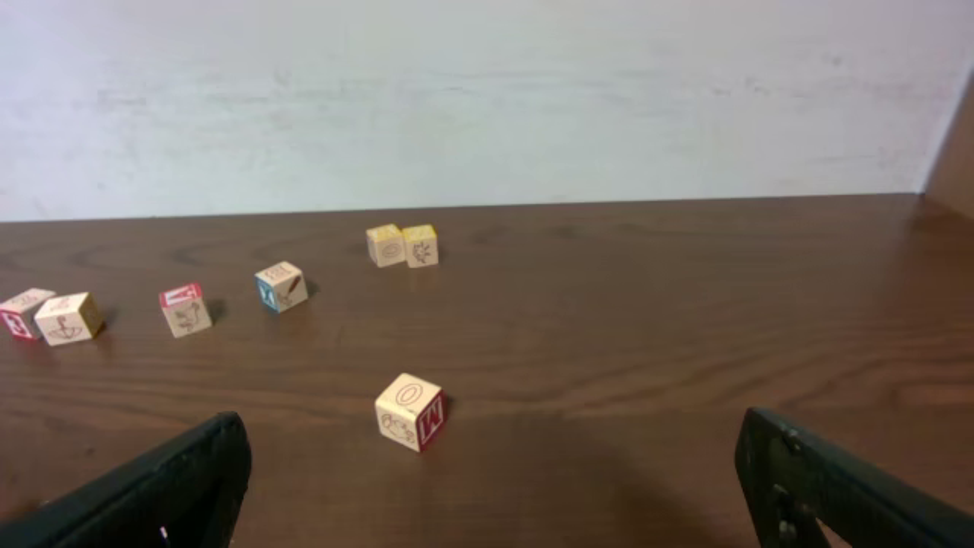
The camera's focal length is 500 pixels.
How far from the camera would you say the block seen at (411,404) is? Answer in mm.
Close to 290 mm.

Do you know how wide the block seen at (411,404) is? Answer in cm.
I'd put it at 4.2 cm.

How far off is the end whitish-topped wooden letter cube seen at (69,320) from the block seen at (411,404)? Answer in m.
They're about 0.303 m apart.

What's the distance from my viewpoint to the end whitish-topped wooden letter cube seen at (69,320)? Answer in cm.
It's roughly 38.6 cm from the lens.

